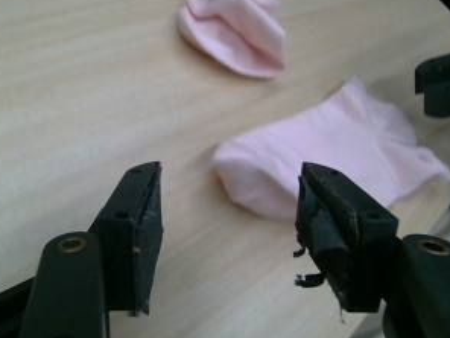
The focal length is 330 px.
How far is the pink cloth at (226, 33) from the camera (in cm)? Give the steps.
True size ≈ 6.2 cm
Edge pixels: (181, 33), (285, 33)
Apparent size = 285 - 181 = 104 px
Distance from the camera = focal length × true size / apparent size = 330 × 6.2 / 104 = 19.7 cm
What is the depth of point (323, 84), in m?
0.24
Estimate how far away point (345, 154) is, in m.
0.21
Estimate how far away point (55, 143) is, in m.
0.15
